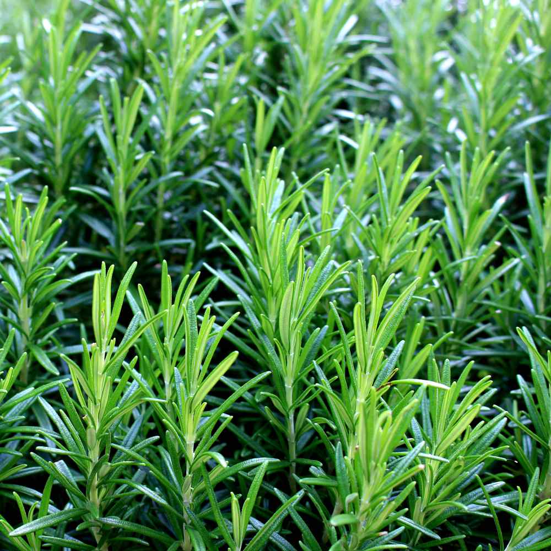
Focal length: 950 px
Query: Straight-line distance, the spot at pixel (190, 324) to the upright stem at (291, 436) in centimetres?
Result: roughly 6.8 cm
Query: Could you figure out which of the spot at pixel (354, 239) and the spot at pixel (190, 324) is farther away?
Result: the spot at pixel (354, 239)
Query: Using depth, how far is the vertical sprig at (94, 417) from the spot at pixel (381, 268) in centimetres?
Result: roughly 14.6 cm
